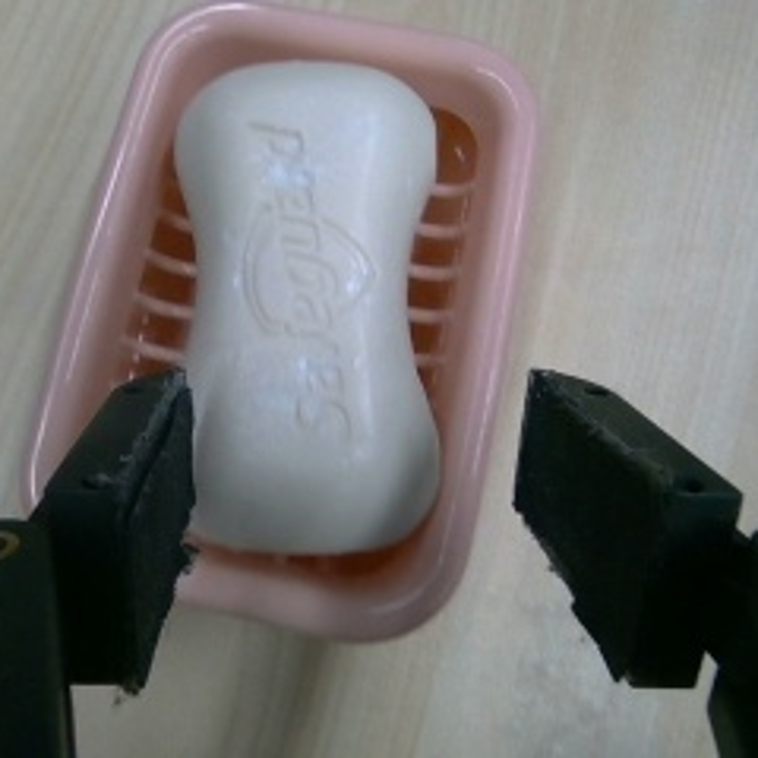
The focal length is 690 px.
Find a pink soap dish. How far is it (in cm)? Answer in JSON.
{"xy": [364, 595], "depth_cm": 12.4}
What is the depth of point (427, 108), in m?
0.132
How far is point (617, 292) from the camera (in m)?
0.163
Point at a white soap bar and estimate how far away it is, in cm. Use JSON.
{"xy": [304, 134], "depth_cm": 12.0}
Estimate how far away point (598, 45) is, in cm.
17.4
